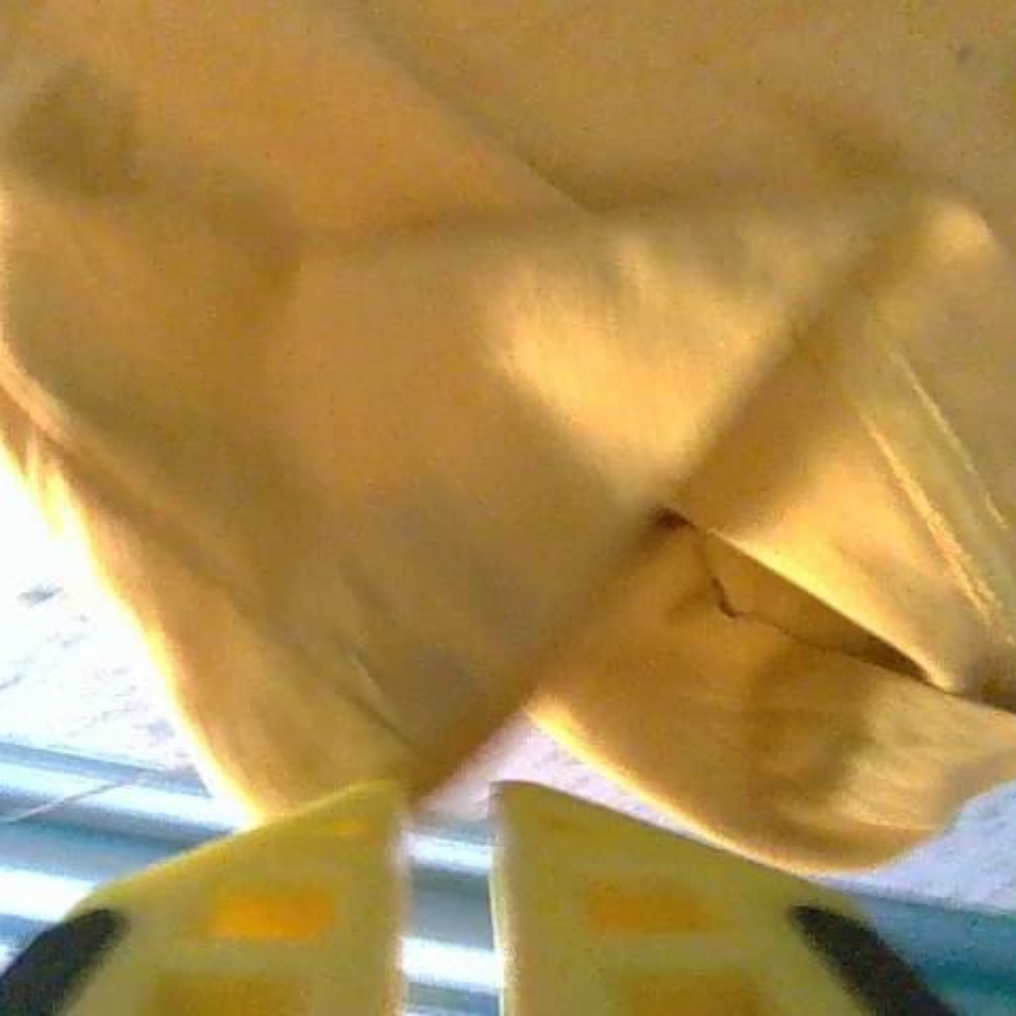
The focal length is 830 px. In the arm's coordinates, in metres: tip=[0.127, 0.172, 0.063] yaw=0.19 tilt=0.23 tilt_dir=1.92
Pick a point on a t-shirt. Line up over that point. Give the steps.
T-shirt: pixel (394, 424)
Where the gripper would land: (458, 703)
Gap right in the image ~ -0.008 m
Gap up in the image ~ 0.041 m
Image right, in the arm's axes = (cos(yaw), sin(yaw)) = (cos(0.19), sin(0.19)) = (0.982, 0.189)
Image up, in the arm's axes = (-sin(yaw), cos(yaw)) = (-0.189, 0.982)
Move = gap right * image right + gap up * image up = -0.008 * (0.982, 0.189) + 0.041 * (-0.189, 0.982) = (-0.016, 0.039) m
New position = tip + move = (0.127, 0.172) + (-0.016, 0.039) = (0.111, 0.211) m
Length of the move = sqrt((-0.016)**2 + 0.039**2) = 0.042 m
Lined up already (within 0.02 m)? 0.042 >= 0.02, so no
